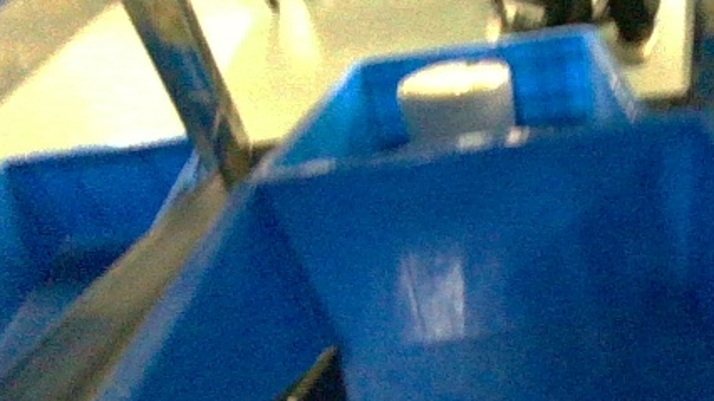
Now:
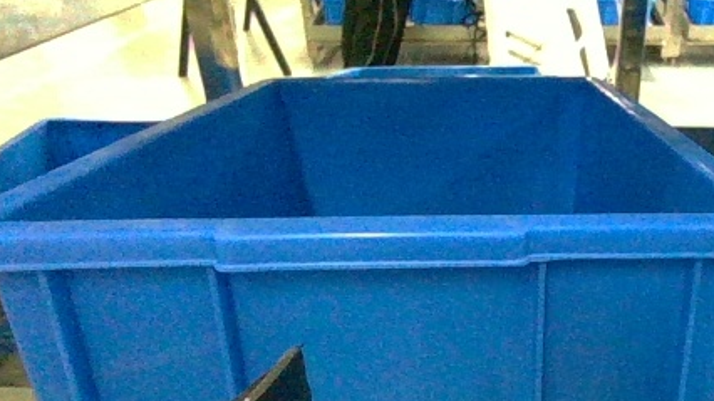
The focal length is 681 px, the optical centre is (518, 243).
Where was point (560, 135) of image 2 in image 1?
[665, 196]
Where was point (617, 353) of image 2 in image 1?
out of view
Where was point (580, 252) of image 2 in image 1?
out of view
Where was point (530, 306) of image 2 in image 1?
out of view
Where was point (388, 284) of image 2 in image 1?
out of view
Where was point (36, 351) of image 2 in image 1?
out of view
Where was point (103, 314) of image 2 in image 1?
out of view
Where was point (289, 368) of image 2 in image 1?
on the gripper
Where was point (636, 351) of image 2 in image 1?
out of view
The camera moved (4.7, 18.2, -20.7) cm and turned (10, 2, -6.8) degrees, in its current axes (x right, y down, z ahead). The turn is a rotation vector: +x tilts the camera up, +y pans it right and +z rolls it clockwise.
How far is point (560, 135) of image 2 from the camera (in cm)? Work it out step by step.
Same point in image 1: (665, 196)
Lens distortion: small
With the camera's turn undone = (665, 196) rotated by (-10, -2, 6.8) degrees = (638, 331)
Shift in y = 331 - 135 = 196 px
Pixels from centre = 331 - 243 = 88 px
Depth = (focal length × move down - pixels from centre × move ahead) / shift = (681 × 18.2 - 88 × (-20.7)) / 196 = (12394.2 - (-1821.6)) / 196 = 14215.8 / 196 = 72.5 cm
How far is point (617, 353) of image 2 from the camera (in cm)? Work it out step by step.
Same point in image 1: out of view, so can't triangulate
Depth ≈ 30.1 cm
